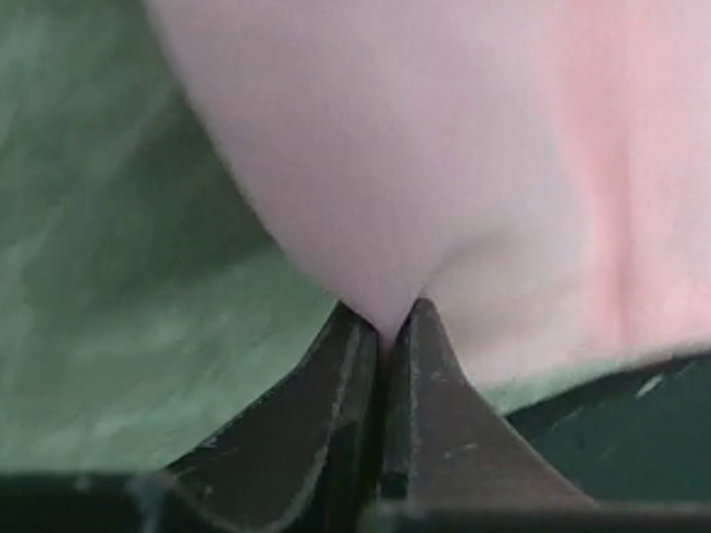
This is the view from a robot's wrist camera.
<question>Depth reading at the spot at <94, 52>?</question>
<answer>16.2 cm</answer>
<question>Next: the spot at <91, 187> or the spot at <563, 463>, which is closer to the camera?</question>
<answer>the spot at <91, 187></answer>
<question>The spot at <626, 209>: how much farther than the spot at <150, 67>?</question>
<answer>2.9 cm</answer>
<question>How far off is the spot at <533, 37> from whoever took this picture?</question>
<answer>17.9 cm</answer>
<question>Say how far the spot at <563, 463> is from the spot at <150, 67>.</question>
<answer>16.1 cm</answer>
